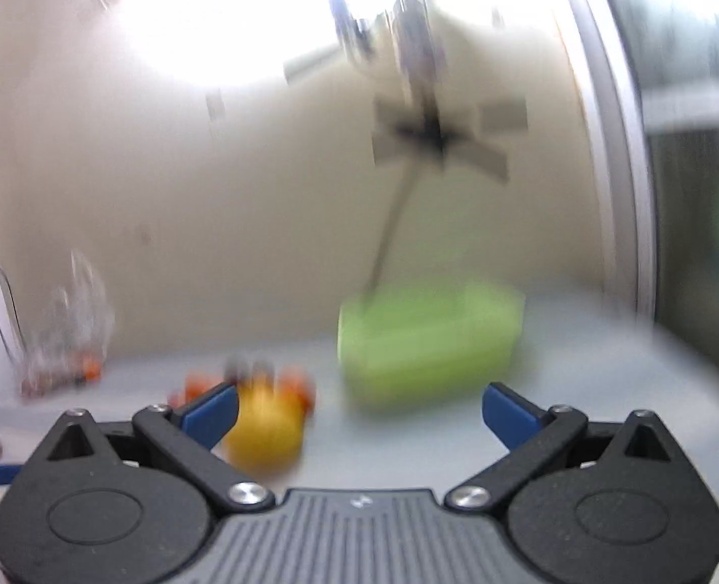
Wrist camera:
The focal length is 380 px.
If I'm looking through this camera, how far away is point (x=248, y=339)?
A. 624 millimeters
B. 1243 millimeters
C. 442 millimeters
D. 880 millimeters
A
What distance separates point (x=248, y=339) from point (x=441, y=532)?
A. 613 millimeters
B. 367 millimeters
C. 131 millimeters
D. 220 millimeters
A
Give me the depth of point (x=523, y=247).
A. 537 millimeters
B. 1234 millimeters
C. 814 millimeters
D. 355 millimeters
A
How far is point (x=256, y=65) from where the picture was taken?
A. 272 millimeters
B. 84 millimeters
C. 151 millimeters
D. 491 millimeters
D
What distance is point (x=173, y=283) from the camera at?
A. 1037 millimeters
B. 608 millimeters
B
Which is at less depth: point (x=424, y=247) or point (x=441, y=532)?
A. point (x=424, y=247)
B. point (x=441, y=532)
B
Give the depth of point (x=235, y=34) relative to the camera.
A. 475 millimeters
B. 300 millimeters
A
